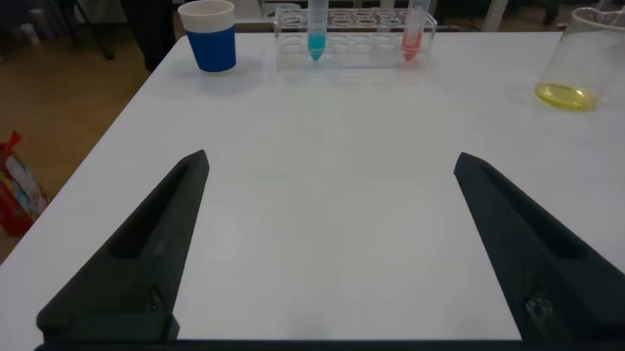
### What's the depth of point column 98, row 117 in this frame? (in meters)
1.70

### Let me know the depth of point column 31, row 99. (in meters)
1.84

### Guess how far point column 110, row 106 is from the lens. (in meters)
1.77

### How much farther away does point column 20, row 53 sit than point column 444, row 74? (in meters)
1.84

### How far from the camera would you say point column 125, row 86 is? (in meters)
1.95

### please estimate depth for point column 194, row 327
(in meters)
0.22

